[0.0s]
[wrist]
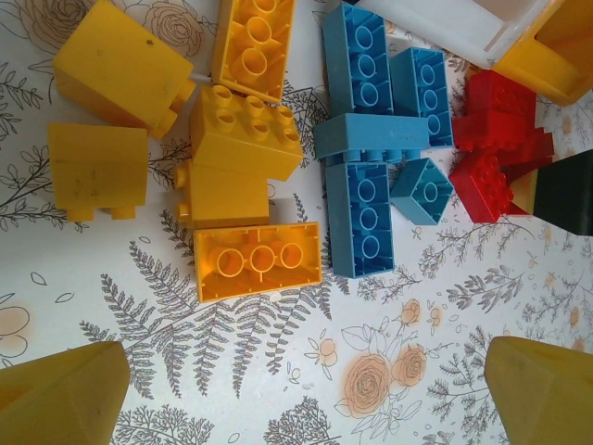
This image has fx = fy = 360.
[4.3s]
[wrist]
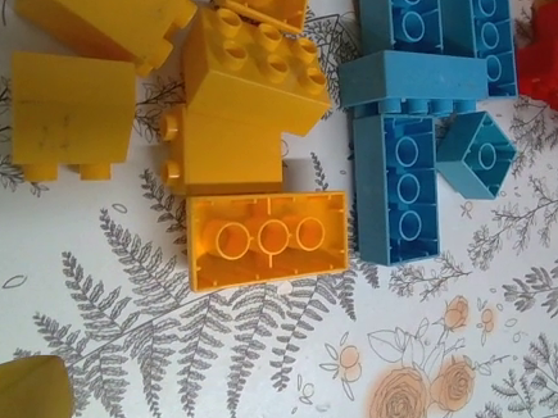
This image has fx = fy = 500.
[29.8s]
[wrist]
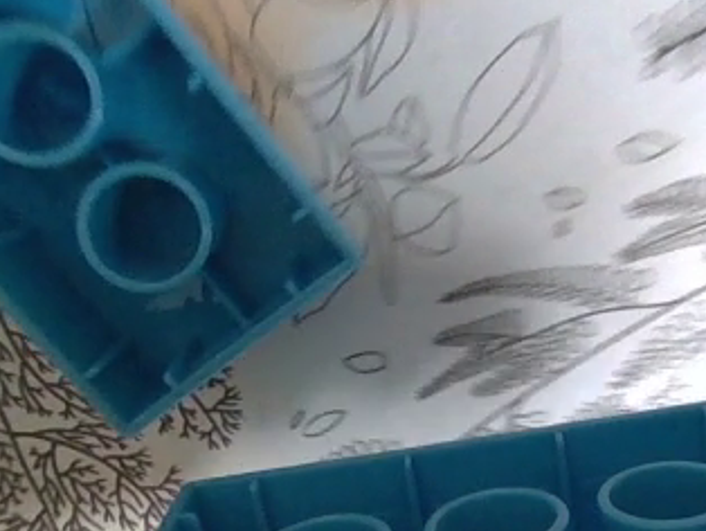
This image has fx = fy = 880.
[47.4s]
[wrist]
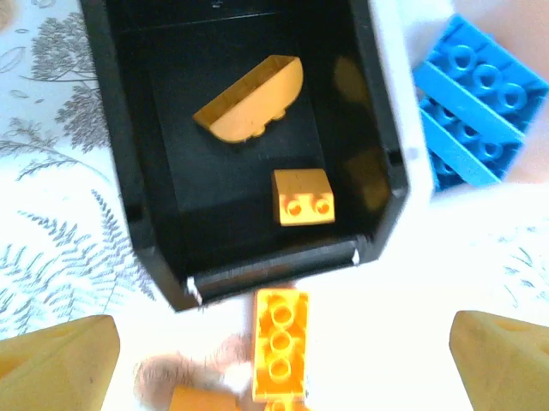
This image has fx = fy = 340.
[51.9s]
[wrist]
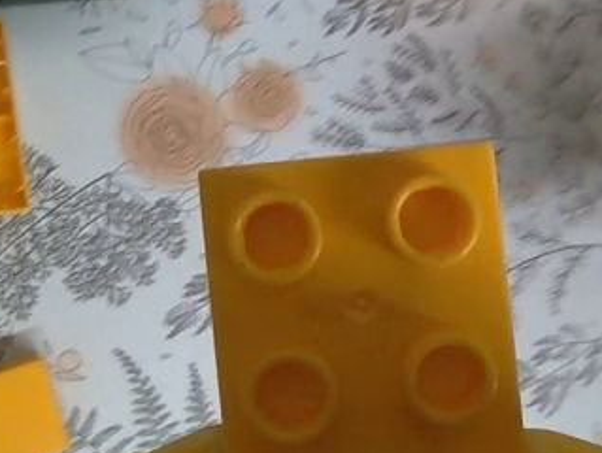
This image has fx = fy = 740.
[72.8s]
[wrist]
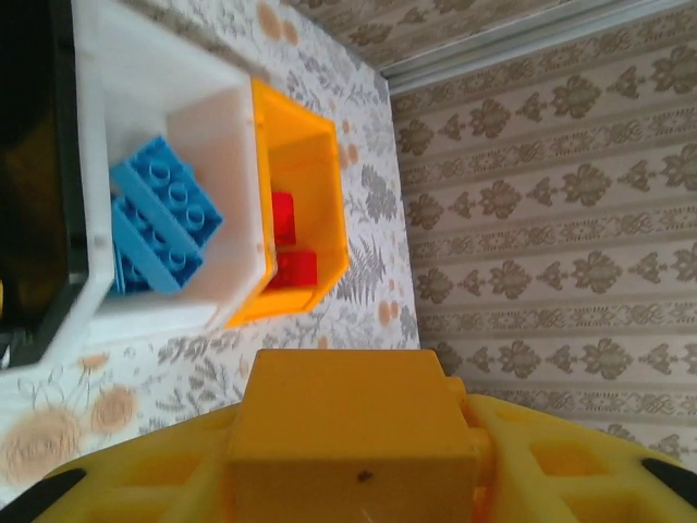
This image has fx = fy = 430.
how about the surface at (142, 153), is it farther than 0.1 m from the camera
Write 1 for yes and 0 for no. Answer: 1
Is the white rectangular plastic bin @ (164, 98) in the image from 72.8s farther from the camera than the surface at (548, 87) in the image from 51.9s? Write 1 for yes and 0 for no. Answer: 0
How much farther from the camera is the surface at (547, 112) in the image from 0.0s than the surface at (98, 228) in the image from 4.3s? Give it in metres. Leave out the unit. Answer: 0.181
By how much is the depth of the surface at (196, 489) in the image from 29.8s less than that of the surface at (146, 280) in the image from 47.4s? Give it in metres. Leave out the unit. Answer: 0.115
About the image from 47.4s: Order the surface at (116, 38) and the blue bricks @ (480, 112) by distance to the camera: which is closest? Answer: surface at (116, 38)
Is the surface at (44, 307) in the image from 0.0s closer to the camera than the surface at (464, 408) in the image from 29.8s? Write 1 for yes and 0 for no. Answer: 0
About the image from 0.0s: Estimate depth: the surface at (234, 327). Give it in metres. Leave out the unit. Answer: 0.187
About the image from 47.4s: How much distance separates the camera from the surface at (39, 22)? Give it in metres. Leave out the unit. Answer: 0.197
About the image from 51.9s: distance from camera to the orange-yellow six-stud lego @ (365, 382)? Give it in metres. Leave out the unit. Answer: 0.076
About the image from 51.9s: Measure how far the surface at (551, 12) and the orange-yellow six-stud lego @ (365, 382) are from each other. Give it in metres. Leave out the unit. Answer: 0.348
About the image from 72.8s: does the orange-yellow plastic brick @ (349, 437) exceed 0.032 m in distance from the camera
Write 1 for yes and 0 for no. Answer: 1
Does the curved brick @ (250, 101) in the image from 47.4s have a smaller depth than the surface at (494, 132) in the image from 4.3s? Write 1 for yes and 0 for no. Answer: 1
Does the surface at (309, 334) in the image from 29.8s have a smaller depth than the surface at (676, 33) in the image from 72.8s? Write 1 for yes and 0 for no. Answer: 1
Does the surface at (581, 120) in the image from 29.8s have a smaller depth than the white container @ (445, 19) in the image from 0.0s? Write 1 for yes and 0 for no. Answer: 1
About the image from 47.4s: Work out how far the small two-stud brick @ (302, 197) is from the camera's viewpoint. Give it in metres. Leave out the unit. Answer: 0.188
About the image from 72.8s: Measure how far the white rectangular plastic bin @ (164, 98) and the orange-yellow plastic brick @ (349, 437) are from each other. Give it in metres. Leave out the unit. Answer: 0.302
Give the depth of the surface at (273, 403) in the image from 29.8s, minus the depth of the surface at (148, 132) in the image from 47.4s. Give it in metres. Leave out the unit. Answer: -0.043
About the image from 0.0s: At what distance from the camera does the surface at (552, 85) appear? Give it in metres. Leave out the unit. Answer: 0.291
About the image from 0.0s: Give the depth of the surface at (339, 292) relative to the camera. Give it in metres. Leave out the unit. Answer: 0.222
